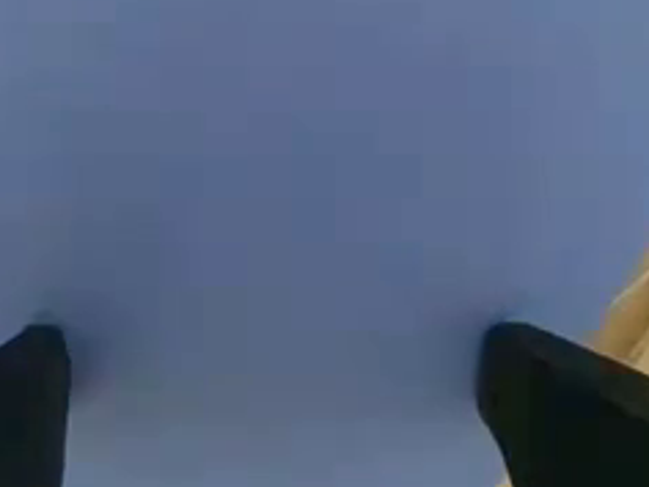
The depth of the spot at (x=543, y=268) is 10.4 cm.
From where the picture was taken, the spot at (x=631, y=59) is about 9.7 cm away.
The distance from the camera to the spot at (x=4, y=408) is 7.8 cm.
